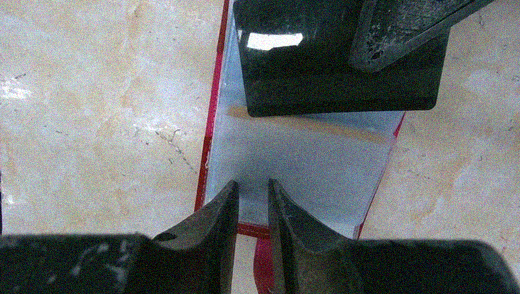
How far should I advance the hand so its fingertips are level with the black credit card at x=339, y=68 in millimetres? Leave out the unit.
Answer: 20
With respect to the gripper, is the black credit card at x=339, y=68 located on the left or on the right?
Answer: right
